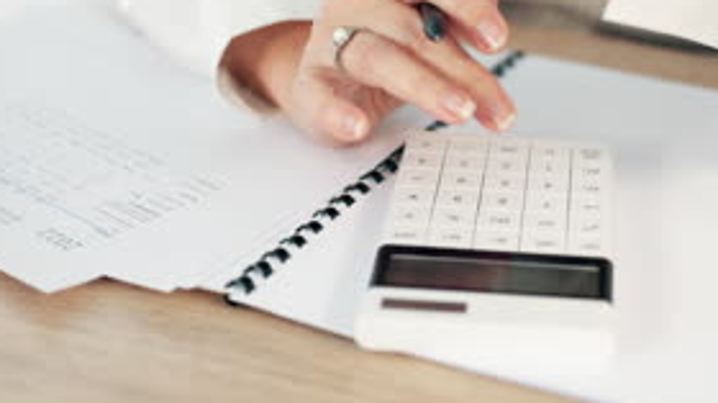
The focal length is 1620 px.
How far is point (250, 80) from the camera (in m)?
0.798
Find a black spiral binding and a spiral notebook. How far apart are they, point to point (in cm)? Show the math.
Black spiral binding: pixel (332, 209), depth: about 67.9 cm
Spiral notebook: pixel (673, 240), depth: about 66.7 cm
Difference in the image plane: about 14.2 cm
Depth difference = 67.9 - 66.7 = 1.2 cm
Total distance = sqrt(difference in the image plane^2 + depth difference^2) = sqrt(14.2^2 + 1.2^2) = 14.3 cm
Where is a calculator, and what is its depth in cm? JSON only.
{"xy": [496, 250], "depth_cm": 63.5}
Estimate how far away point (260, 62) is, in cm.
79.4
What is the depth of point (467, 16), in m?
0.705
